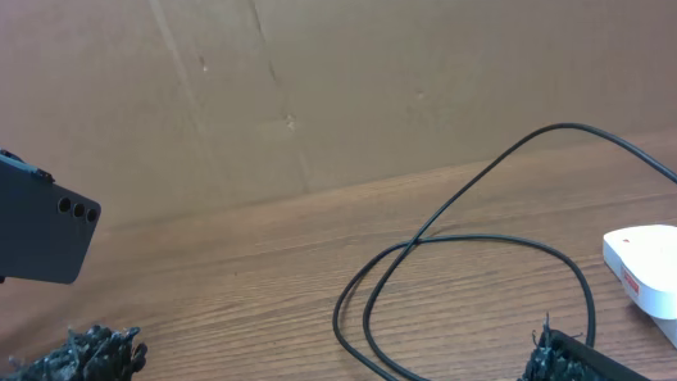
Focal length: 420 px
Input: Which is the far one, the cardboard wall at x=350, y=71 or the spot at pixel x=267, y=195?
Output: The spot at pixel x=267, y=195.
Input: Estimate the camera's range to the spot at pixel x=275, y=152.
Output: 0.649 metres.
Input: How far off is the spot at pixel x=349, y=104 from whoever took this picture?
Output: 0.605 metres.
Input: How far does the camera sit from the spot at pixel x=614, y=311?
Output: 0.314 metres.
